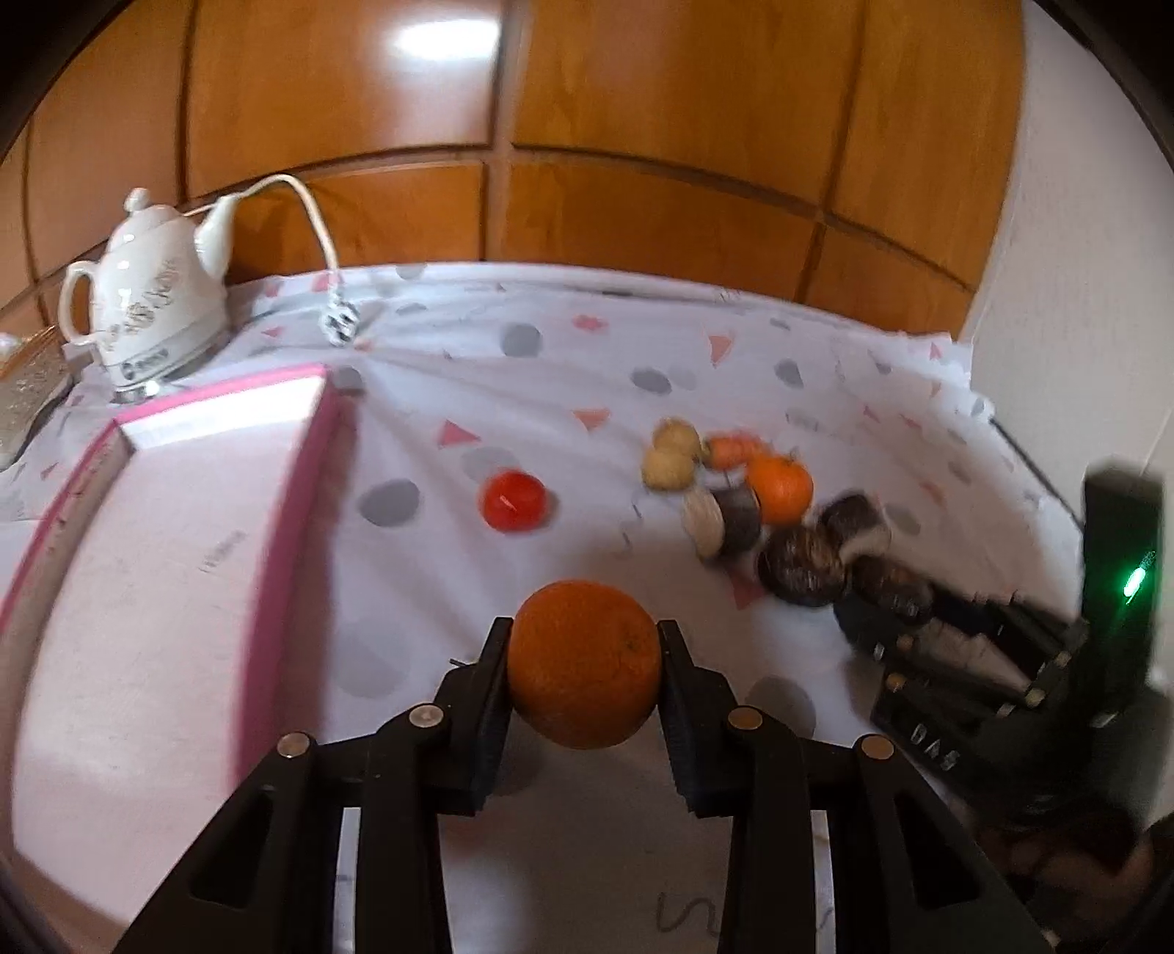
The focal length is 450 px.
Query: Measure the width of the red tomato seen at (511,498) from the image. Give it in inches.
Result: I'd say 1.1 in.
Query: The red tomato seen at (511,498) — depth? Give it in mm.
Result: Depth: 178 mm.
